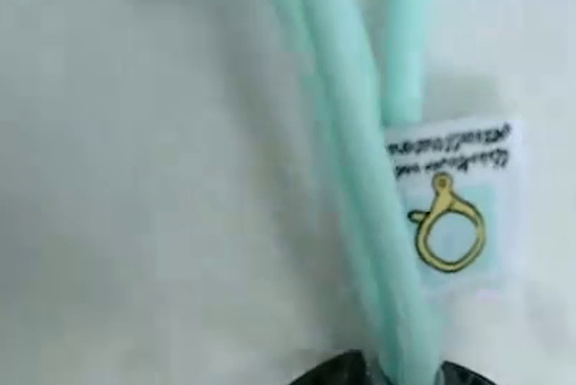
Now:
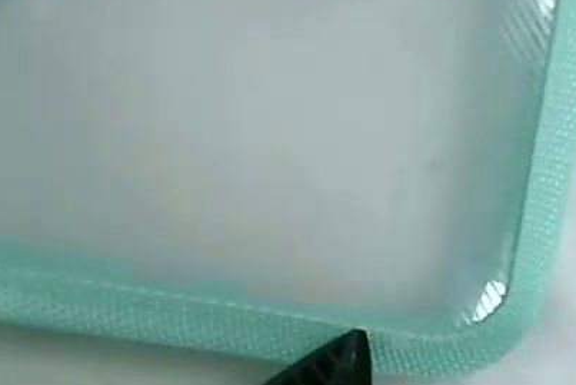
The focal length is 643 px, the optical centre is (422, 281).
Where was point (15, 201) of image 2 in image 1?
out of view
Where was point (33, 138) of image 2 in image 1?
out of view
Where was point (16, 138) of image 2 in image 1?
out of view
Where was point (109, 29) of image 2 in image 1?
out of view
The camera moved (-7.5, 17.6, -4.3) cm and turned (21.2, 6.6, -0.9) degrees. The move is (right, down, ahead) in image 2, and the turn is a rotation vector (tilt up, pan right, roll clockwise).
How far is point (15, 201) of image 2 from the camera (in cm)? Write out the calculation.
Same point in image 1: out of view, so can't triangulate
Depth by eye ≈ 14.9 cm
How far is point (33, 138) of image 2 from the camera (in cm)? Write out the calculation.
Same point in image 1: out of view, so can't triangulate
Depth by eye ≈ 15.0 cm
